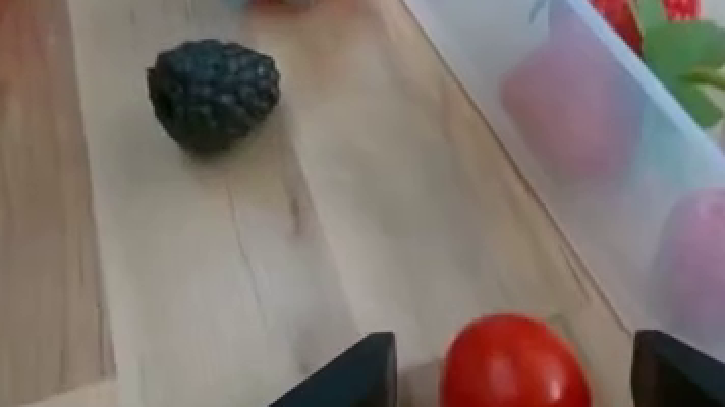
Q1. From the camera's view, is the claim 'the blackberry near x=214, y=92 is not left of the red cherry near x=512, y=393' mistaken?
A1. yes

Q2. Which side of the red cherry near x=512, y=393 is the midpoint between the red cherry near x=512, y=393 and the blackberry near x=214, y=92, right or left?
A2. left

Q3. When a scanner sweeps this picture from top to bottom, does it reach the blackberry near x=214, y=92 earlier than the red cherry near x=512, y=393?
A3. yes

